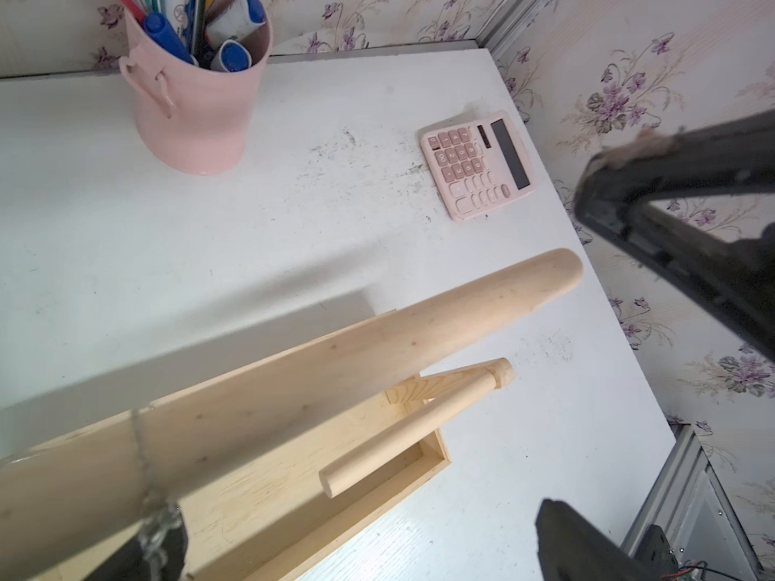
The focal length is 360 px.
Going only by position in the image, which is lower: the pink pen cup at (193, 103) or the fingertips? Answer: the fingertips
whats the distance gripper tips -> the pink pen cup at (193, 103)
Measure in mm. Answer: 276
